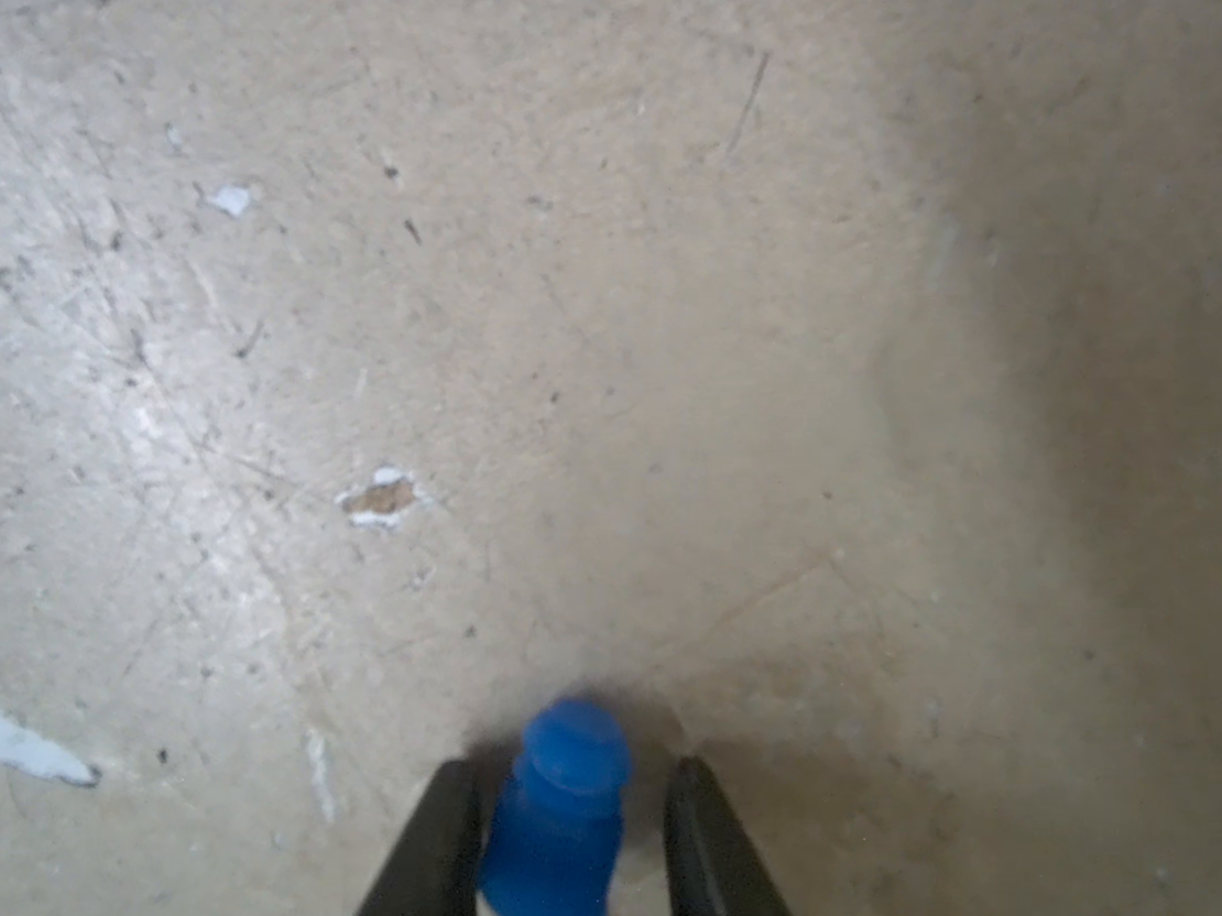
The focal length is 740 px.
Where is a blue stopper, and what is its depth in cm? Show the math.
Pixel: (556, 835)
Opposite edges: (496, 807), (622, 834)
Span in the image = sqrt((622 - 496)**2 + (834 - 807)**2) = 129 px
Real span ~ 1.5 cm
Distance = focal length * real span / span in the image = 740 * 1.5 / 129 = 8.6 cm
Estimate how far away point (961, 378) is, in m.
0.091
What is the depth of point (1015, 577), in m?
0.094
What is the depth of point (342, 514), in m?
0.093
